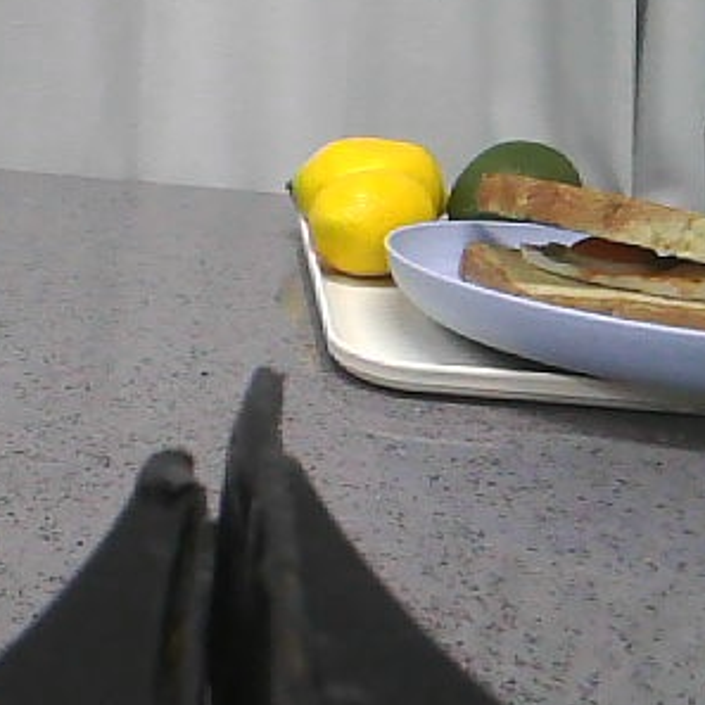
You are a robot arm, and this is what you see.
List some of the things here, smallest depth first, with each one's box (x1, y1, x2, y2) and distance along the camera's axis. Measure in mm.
- yellow lemon: [306, 169, 437, 278], 580 mm
- yellow lemon: [290, 135, 446, 216], 646 mm
- yellow lemon: [446, 140, 582, 218], 651 mm

